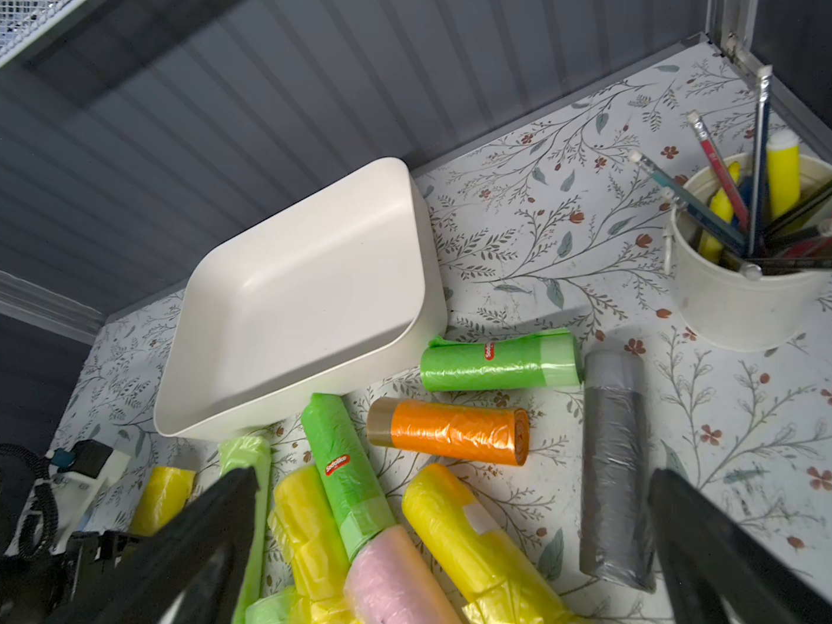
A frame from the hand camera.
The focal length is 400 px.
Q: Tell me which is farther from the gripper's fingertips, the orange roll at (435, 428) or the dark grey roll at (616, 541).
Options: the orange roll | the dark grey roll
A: the orange roll
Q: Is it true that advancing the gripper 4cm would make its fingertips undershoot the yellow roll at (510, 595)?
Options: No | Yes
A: Yes
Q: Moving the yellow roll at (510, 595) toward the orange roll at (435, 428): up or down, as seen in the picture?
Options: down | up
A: up
